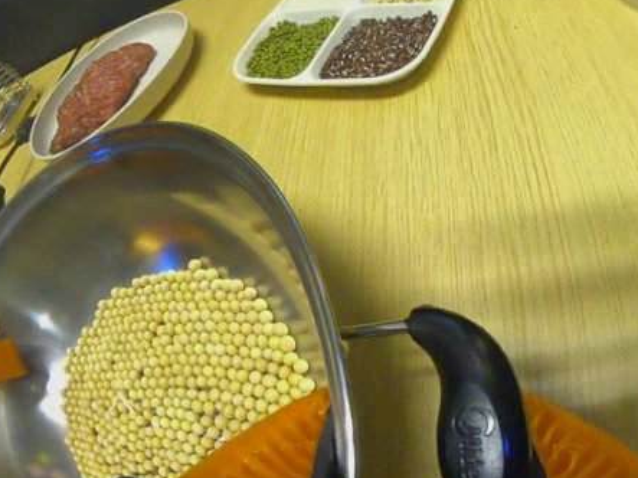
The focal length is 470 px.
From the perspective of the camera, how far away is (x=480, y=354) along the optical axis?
0.333 ft

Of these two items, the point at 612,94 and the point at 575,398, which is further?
the point at 612,94

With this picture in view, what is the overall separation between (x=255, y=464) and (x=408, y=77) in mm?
251

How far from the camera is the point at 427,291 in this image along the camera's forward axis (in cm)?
19.4

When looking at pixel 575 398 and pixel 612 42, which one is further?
pixel 612 42

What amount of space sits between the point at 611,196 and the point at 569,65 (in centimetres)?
10.5

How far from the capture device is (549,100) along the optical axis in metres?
0.215

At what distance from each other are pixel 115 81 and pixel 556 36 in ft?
1.263

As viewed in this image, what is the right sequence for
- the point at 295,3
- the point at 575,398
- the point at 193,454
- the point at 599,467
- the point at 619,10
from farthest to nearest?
the point at 295,3 → the point at 619,10 → the point at 193,454 → the point at 575,398 → the point at 599,467

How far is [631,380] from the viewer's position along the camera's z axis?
0.138m

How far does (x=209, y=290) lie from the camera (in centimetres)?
21.5

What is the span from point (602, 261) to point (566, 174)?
52mm

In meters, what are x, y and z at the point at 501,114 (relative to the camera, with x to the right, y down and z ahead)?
(0.096, -0.075, 0.223)

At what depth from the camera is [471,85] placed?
0.241 meters

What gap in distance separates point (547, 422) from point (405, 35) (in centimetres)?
26.6

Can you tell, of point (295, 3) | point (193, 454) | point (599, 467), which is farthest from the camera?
point (295, 3)

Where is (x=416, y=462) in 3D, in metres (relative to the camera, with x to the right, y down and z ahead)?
(0.033, 0.100, 0.160)

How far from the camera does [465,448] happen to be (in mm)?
88

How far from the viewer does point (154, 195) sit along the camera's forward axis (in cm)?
20.9

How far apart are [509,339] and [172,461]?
0.162 meters

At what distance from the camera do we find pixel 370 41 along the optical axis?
0.280m

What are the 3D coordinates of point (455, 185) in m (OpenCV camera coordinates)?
(0.065, -0.029, 0.214)

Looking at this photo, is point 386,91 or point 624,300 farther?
point 386,91
